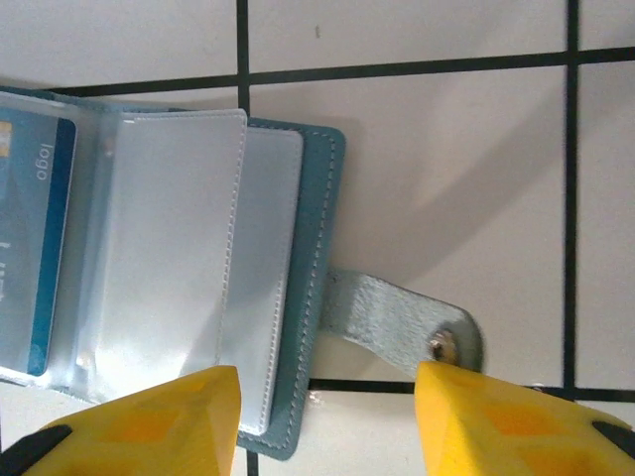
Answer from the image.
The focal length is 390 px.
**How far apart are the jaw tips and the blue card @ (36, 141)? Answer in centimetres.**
11.9

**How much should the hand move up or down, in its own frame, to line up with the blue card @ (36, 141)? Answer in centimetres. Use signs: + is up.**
4.5

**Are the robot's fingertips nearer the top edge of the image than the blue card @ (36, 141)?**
no

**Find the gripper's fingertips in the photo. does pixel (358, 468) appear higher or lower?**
lower

